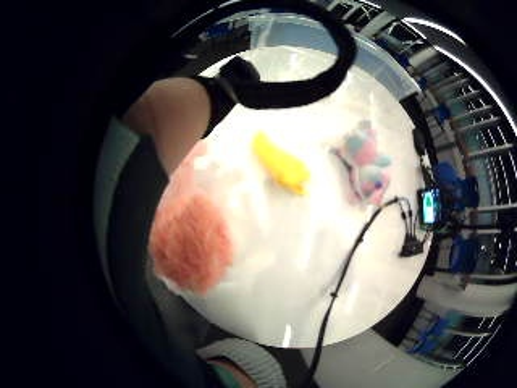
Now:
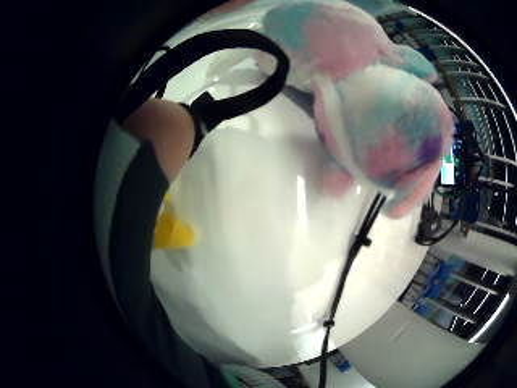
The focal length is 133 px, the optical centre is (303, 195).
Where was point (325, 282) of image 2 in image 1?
[343, 247]
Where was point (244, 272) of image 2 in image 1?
[314, 223]
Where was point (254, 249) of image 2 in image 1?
[322, 214]
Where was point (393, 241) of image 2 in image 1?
[382, 247]
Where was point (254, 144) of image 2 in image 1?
[331, 178]
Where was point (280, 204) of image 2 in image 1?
[335, 200]
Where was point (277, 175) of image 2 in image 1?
[336, 190]
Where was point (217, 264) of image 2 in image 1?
[305, 215]
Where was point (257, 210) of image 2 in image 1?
[327, 200]
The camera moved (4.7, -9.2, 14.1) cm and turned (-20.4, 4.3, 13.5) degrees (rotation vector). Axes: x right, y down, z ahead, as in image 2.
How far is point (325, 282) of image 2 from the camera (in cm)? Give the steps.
Match in image 1: (343, 247)
Lens distortion: too large to triangulate
Depth by eye ≈ 11.1 cm
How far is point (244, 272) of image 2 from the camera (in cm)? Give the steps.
Match in image 1: (314, 223)
Lens distortion: too large to triangulate
Depth by eye ≈ 8.0 cm
